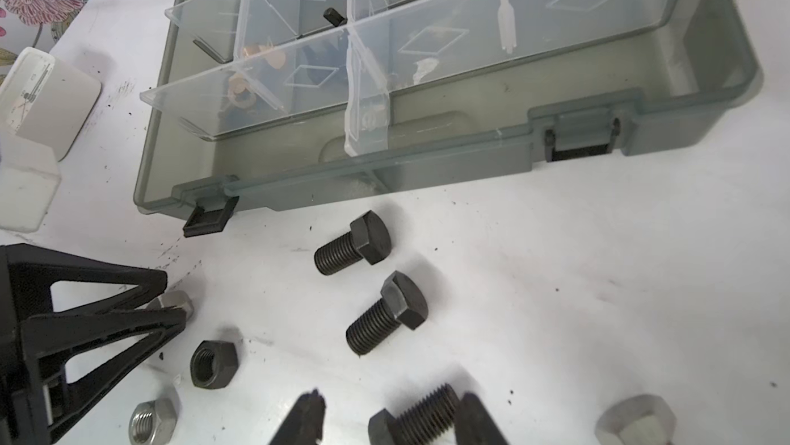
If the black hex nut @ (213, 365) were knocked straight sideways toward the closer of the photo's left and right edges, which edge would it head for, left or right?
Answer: Left
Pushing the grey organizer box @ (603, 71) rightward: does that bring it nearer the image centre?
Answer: No
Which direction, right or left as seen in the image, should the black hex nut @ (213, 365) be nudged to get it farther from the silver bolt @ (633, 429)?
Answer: Left
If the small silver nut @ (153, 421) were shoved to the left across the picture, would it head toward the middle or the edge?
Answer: The edge
